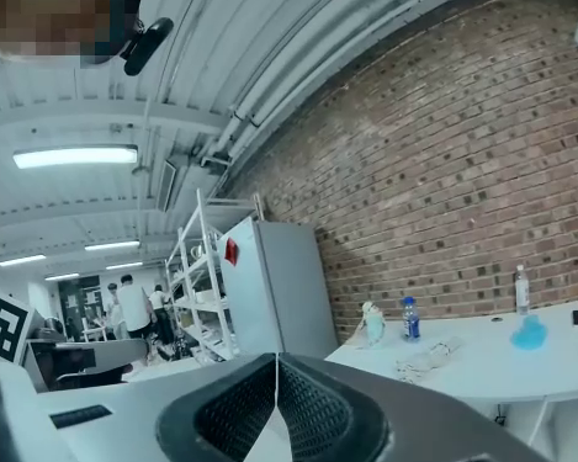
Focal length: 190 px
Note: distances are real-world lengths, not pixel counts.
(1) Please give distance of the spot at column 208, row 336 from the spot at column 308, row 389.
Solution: Best guess: 215.3 cm.
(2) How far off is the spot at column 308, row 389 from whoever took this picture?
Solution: 7.3 cm or so.
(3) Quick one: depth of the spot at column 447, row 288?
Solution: Roughly 80.1 cm.
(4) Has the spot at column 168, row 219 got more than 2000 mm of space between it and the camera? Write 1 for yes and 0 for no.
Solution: 1
